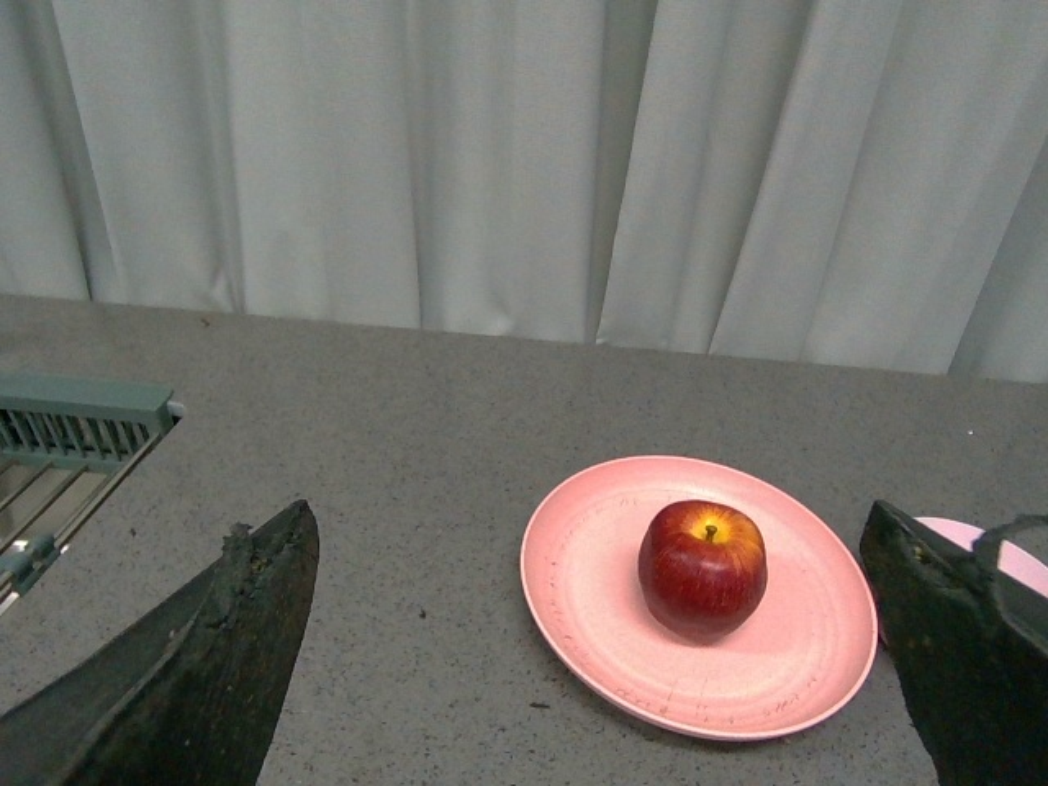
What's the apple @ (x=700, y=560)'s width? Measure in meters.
I'd estimate 0.075 meters.
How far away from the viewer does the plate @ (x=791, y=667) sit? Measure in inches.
Maybe 15.7 inches.
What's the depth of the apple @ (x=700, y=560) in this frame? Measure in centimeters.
37.7 centimeters or so.
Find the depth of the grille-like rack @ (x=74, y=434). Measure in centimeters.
Approximately 61.2 centimeters.
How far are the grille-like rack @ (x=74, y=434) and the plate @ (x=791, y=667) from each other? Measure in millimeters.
I'd say 640 millimeters.
